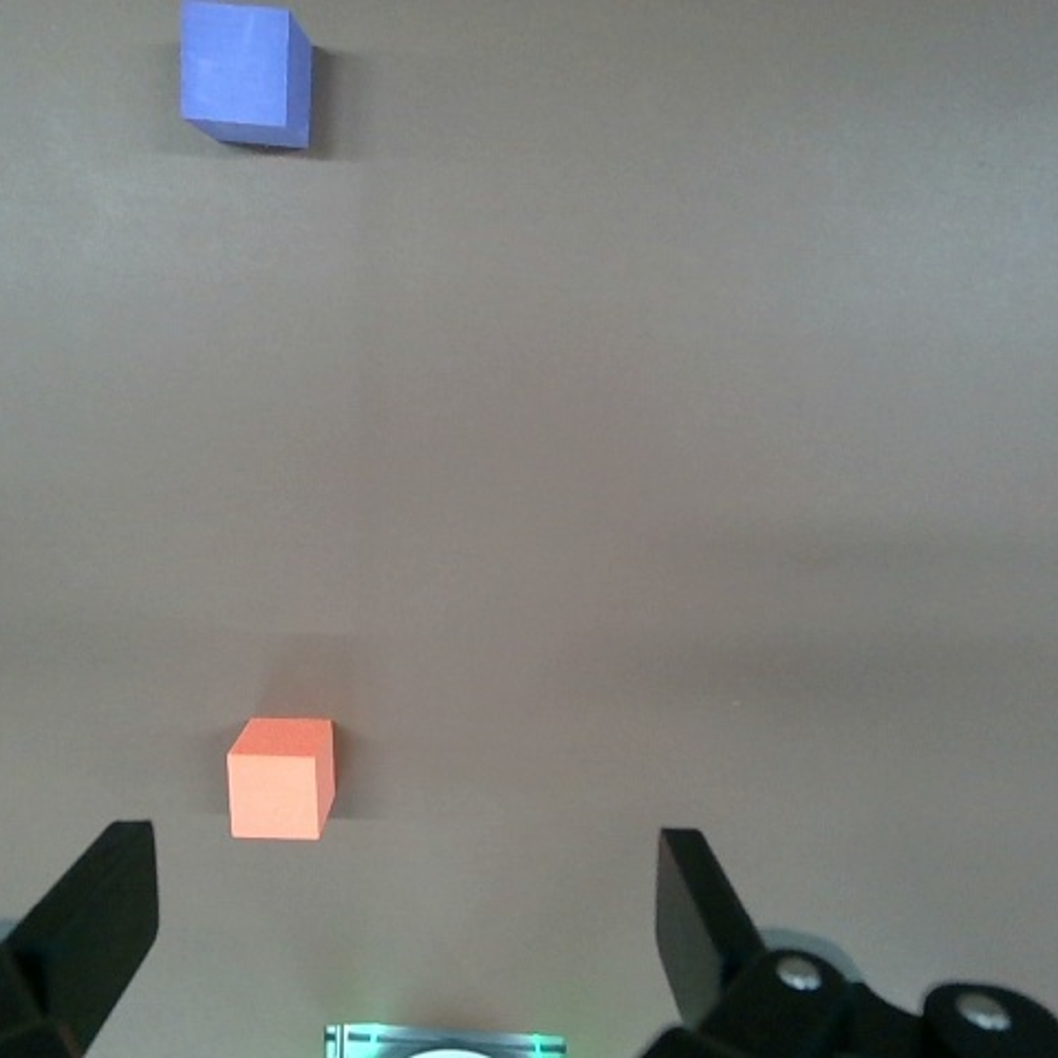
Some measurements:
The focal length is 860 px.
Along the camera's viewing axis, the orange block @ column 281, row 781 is 57.2 cm out.
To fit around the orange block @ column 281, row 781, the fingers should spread 7.6 cm.
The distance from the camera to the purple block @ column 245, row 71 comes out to 47.2 cm.
